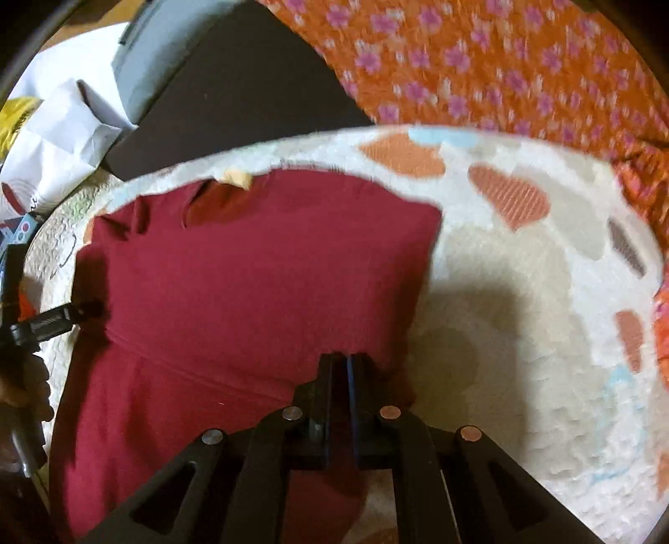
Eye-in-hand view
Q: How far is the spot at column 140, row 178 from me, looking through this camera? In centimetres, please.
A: 38.5
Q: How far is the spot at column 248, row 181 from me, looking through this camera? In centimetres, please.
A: 24.1
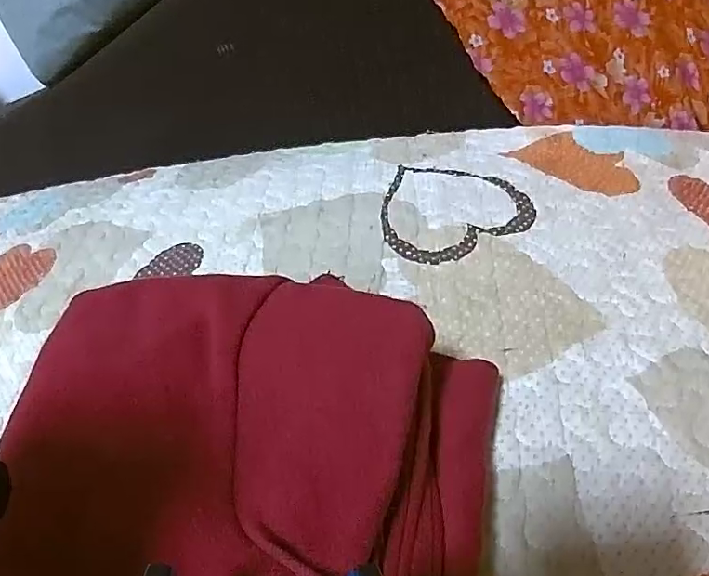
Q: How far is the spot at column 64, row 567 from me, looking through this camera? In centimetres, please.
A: 15.4
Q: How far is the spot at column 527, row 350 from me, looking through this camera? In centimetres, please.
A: 27.5
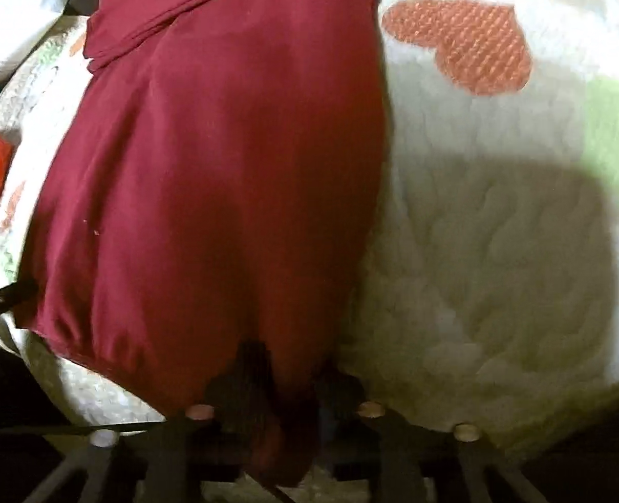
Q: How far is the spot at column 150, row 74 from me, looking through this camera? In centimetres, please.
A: 18.3
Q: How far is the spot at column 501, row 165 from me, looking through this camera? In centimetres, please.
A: 9.6
